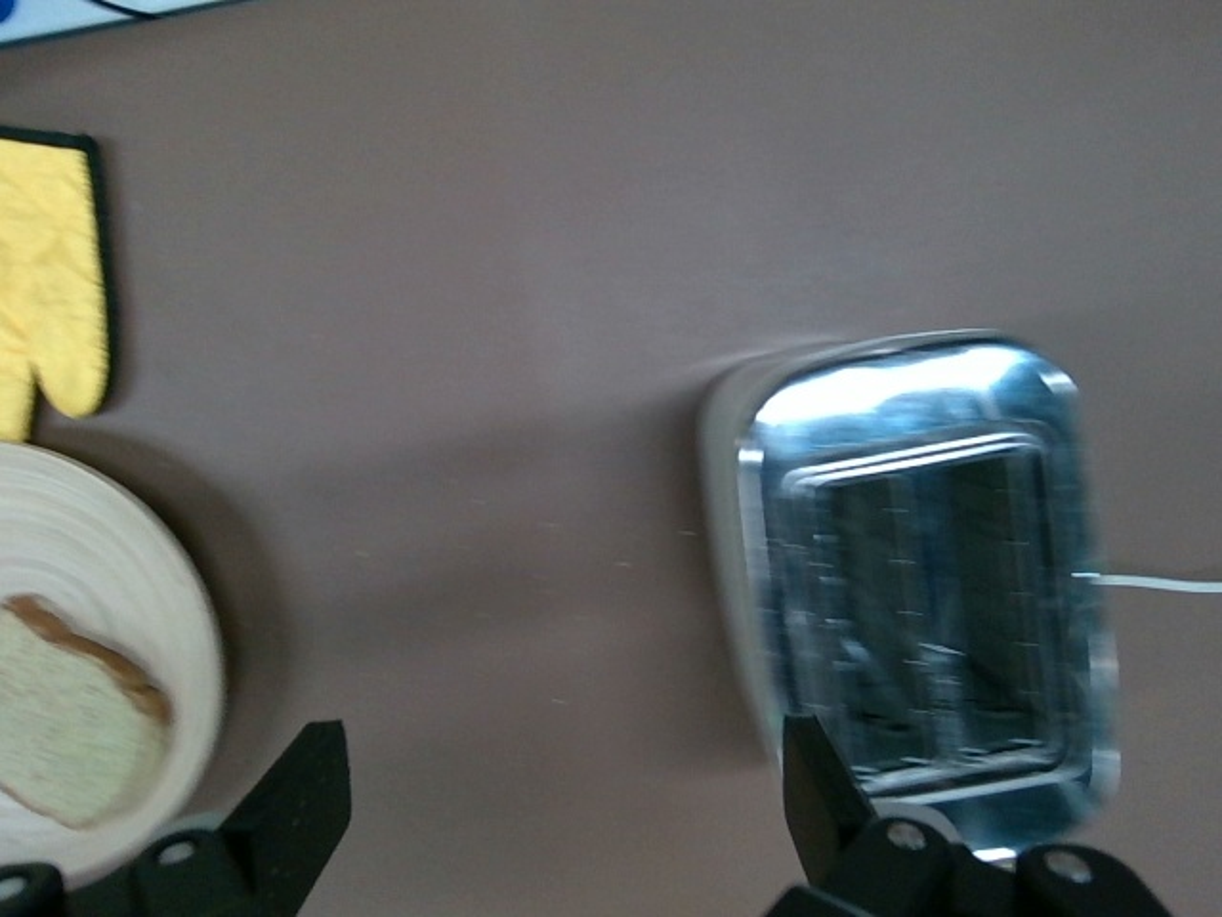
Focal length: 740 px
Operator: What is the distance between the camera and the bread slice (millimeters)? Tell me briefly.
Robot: 511 mm from the camera.
